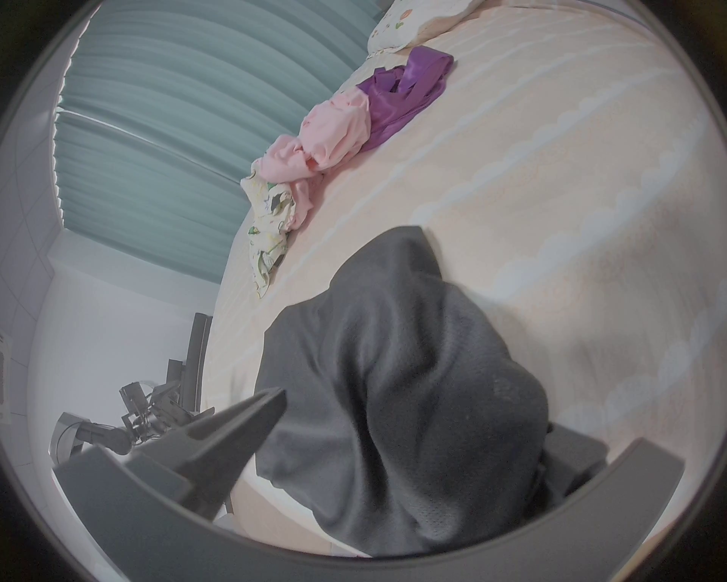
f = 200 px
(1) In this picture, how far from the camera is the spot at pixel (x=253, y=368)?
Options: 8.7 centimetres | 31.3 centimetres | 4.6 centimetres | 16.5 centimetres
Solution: 31.3 centimetres
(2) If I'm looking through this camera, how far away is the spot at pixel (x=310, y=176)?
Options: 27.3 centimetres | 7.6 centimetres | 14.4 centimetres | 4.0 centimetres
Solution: 27.3 centimetres
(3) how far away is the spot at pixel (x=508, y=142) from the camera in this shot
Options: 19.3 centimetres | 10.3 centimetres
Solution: 10.3 centimetres
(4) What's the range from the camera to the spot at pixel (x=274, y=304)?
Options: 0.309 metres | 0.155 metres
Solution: 0.309 metres
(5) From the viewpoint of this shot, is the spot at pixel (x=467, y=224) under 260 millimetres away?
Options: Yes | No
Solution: Yes
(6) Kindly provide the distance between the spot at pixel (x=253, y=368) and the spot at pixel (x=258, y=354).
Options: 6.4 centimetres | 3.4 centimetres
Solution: 3.4 centimetres
